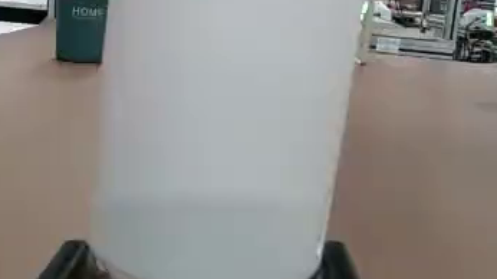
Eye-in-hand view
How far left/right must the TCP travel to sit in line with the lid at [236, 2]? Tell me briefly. Probably 0.3 inches right.
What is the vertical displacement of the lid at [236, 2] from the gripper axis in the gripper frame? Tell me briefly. Approximately 2.8 inches up.
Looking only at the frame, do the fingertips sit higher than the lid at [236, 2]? No.
